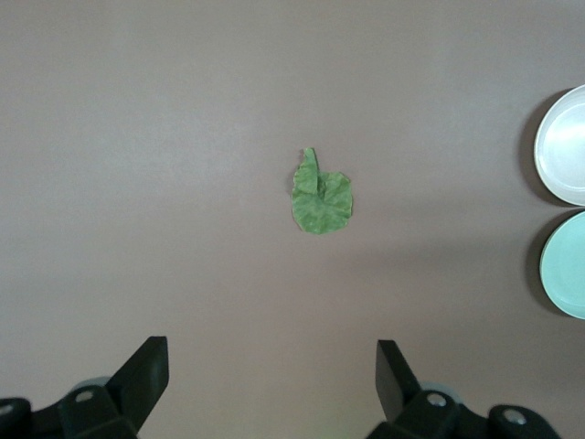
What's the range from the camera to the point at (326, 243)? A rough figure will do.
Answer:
62 cm
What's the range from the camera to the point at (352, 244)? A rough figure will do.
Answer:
62 cm
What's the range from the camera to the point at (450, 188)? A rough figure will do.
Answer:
61 cm
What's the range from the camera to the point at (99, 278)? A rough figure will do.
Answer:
64 cm
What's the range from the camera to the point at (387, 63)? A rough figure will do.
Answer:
58 cm
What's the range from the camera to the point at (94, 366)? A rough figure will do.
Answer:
67 cm
